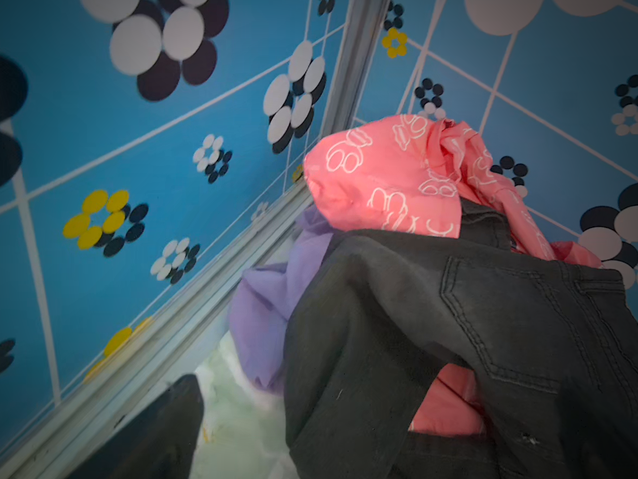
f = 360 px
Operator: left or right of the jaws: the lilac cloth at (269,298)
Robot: left
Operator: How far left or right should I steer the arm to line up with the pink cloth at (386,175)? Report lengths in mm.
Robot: 21 right
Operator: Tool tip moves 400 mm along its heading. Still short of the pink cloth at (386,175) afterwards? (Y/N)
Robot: N.
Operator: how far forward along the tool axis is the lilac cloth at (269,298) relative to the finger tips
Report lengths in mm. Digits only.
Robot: 223
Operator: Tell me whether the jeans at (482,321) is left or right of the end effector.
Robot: right
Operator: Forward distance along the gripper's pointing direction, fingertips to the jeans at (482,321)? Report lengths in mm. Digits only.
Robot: 148
